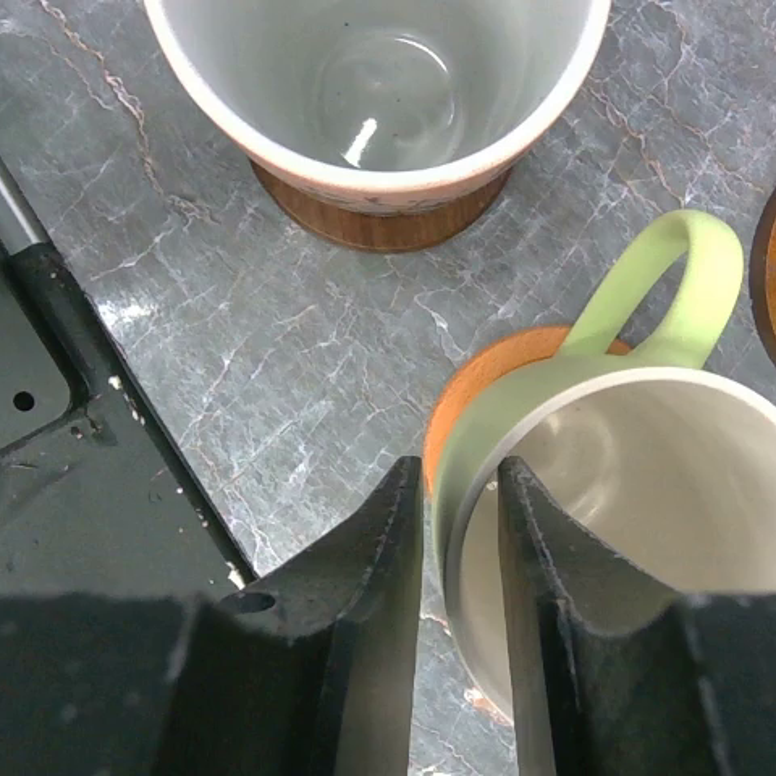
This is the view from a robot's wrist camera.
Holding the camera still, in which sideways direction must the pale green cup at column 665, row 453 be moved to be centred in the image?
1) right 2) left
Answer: 2)
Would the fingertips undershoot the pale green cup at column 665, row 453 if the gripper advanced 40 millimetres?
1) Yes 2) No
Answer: 2)
